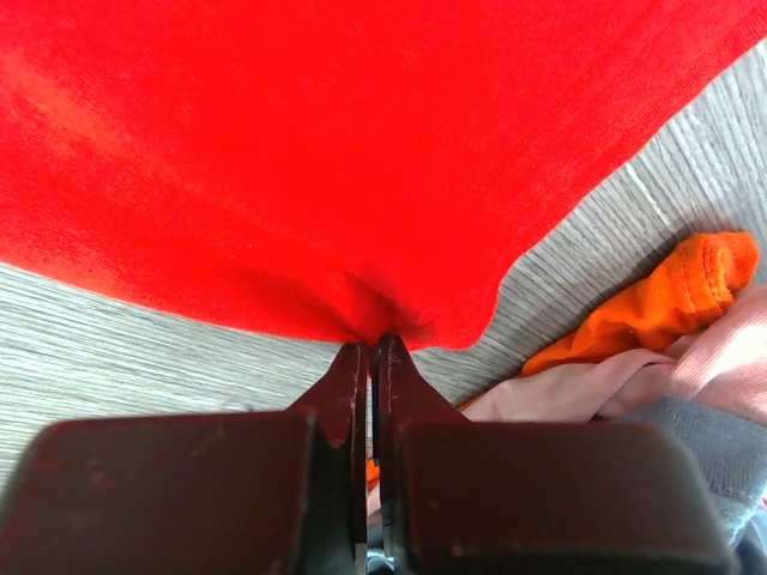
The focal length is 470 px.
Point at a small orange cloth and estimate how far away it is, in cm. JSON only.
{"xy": [690, 290], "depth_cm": 14.3}
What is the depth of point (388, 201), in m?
0.113
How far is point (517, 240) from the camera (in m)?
0.133
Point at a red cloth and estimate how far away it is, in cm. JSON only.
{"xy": [300, 168], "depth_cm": 10.1}
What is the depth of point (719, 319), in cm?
14.1
